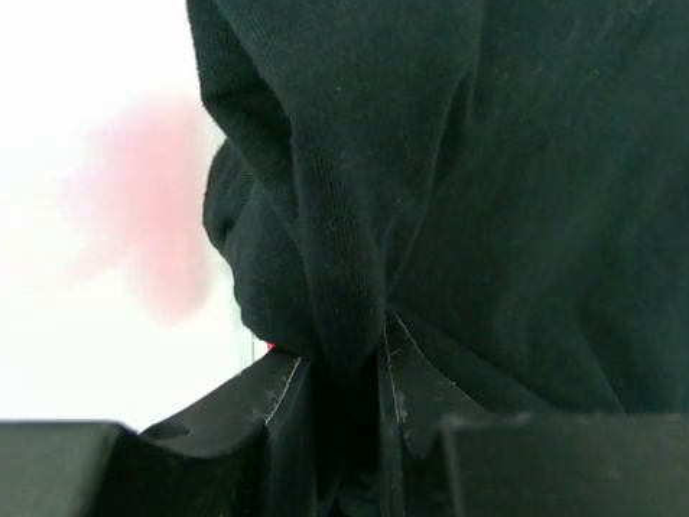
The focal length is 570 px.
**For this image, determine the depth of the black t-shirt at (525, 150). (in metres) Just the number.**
0.230

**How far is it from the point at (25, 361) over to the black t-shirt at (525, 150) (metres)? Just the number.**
0.304

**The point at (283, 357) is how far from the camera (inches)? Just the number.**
4.3

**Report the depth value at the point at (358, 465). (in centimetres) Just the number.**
12.0

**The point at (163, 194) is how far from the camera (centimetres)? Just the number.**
35.8

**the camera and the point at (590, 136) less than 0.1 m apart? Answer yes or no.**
No

